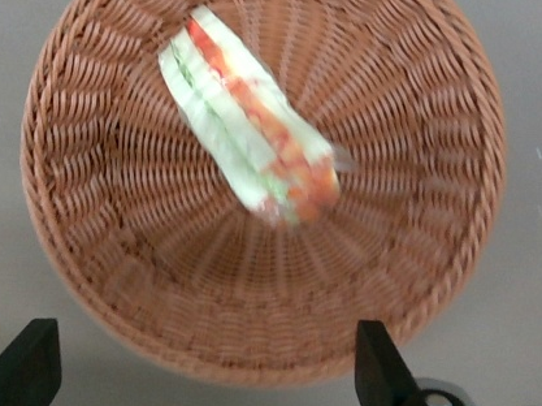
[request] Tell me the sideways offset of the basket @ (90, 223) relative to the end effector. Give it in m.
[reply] 0.094 m to the left
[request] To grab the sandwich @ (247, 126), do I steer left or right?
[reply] right
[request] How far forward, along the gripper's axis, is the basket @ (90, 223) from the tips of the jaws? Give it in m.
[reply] 0.178 m
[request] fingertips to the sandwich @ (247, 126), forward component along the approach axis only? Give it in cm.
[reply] 9.1 cm
